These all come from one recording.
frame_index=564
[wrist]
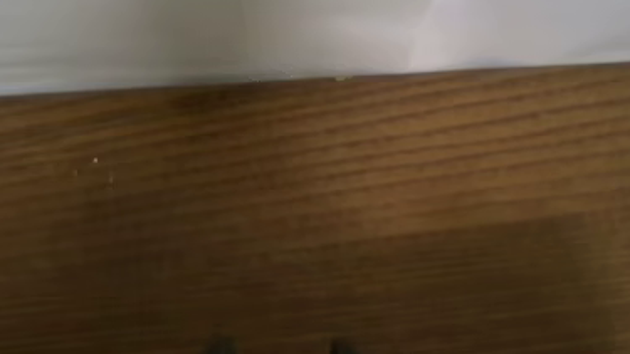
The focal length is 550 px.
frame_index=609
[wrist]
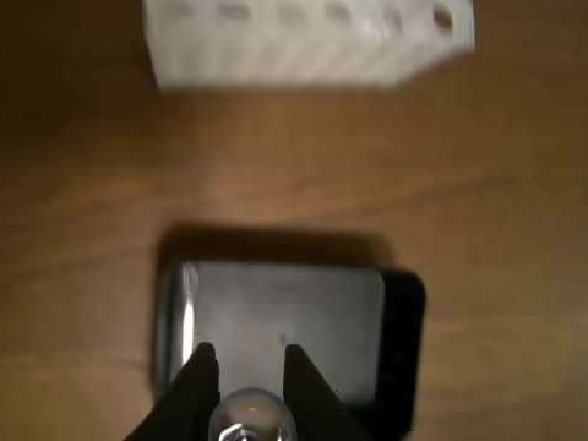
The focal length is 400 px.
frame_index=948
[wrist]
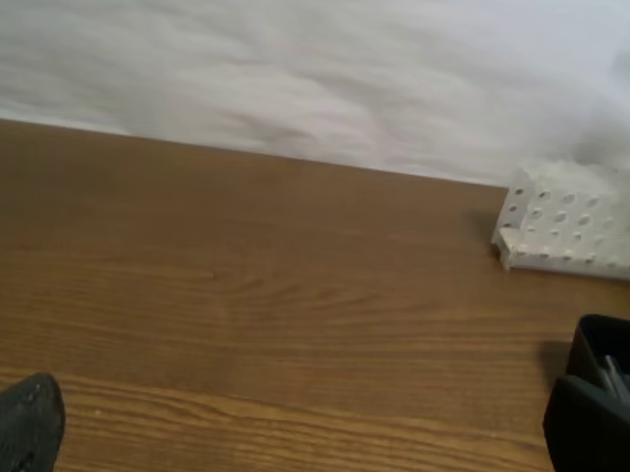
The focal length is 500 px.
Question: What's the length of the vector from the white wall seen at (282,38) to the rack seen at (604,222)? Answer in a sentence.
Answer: Measured in 3D, the distance from the white wall seen at (282,38) to the rack seen at (604,222) is 15.2 inches.

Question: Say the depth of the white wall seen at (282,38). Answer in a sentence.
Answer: The white wall seen at (282,38) has a depth from the camera of 22.3 inches.

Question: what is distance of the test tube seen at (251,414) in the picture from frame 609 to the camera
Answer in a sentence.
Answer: Measured from the camera, the test tube seen at (251,414) in the picture from frame 609 is 2.6 inches away.

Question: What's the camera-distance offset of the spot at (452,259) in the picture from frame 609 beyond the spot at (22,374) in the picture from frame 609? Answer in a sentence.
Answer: From the camera, the spot at (452,259) in the picture from frame 609 is more distant than the spot at (22,374) in the picture from frame 609 by 3.6 inches.

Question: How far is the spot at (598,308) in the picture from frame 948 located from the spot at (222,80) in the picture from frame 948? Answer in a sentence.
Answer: Between the spot at (598,308) in the picture from frame 948 and the spot at (222,80) in the picture from frame 948, the distance is 18.3 inches.

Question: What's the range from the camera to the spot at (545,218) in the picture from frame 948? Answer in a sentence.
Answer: The camera is separated from the spot at (545,218) in the picture from frame 948 by 18.2 inches.

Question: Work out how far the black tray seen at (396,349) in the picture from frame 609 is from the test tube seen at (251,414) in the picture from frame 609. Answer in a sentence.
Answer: From the black tray seen at (396,349) in the picture from frame 609 to the test tube seen at (251,414) in the picture from frame 609 it is 10.6 inches.

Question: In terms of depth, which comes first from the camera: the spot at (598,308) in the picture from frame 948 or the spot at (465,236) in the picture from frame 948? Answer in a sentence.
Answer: For the spot at (598,308) in the picture from frame 948 versus the spot at (465,236) in the picture from frame 948, closer to the camera is the spot at (598,308) in the picture from frame 948.

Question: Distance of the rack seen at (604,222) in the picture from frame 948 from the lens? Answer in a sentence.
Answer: The estimated depth of the rack seen at (604,222) in the picture from frame 948 from the camera is 18.1 inches.

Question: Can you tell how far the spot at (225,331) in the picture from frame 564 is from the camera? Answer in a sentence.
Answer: The spot at (225,331) in the picture from frame 564 appears at a camera distance of 8.4 inches.

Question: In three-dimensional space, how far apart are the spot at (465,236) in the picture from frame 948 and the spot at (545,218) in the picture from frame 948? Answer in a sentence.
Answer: The vector from the spot at (465,236) in the picture from frame 948 to the spot at (545,218) in the picture from frame 948 has a length of 3.3 inches.

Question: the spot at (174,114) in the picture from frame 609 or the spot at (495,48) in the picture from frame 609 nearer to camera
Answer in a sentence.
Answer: Of the spot at (174,114) in the picture from frame 609 and the spot at (495,48) in the picture from frame 609, nearest the camera position is the spot at (174,114) in the picture from frame 609.

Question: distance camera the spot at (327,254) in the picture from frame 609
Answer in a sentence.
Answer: From where the picture was taken, the spot at (327,254) in the picture from frame 609 is about 12.4 inches away.

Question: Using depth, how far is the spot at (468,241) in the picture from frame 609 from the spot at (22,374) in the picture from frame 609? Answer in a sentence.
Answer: The vector from the spot at (468,241) in the picture from frame 609 to the spot at (22,374) in the picture from frame 609 has a length of 14.2 inches.

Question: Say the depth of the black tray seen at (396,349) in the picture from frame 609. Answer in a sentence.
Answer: The z-distance from the camera to the black tray seen at (396,349) in the picture from frame 609 is 12.4 inches.

